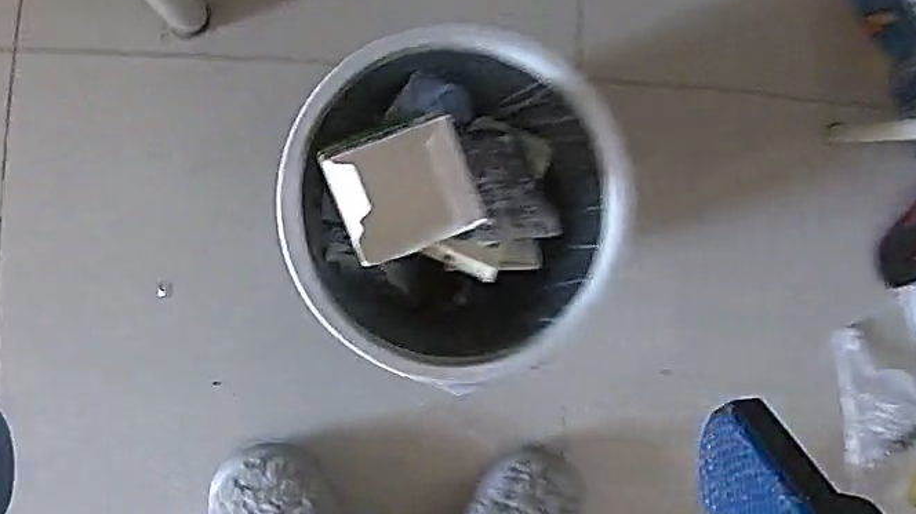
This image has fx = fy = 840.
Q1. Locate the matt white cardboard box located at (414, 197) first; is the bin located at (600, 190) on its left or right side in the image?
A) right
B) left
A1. A

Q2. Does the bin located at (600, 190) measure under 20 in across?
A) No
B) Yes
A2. B

